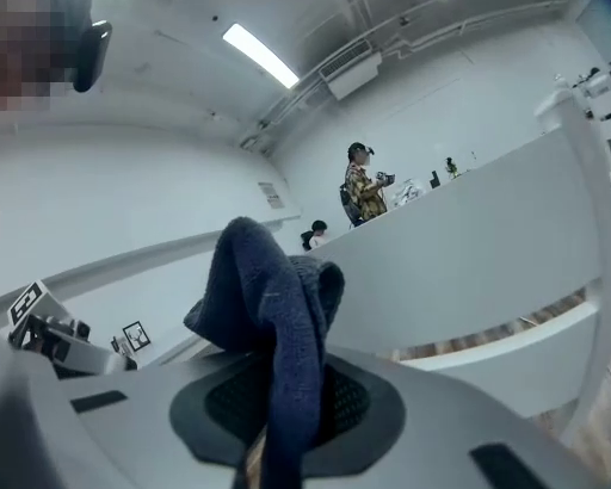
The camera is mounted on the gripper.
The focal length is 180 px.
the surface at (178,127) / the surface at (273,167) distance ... 6.5 ft.
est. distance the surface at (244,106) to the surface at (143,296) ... 9.2 ft.
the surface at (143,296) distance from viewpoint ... 3.7 ft.
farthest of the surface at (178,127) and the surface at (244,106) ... The surface at (244,106).
